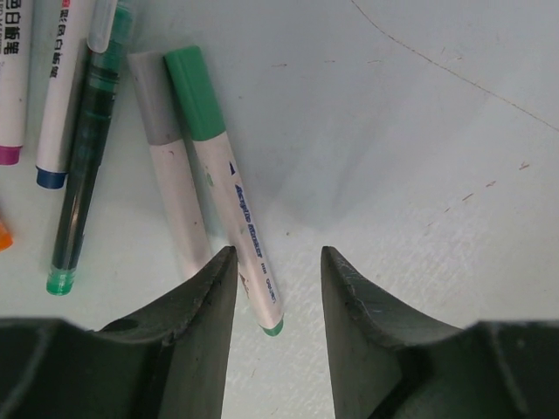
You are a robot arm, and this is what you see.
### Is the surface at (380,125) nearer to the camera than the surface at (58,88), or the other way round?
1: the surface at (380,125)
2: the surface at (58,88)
2

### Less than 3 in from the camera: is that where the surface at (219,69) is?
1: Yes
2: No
2

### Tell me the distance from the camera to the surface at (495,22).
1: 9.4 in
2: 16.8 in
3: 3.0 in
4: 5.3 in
4

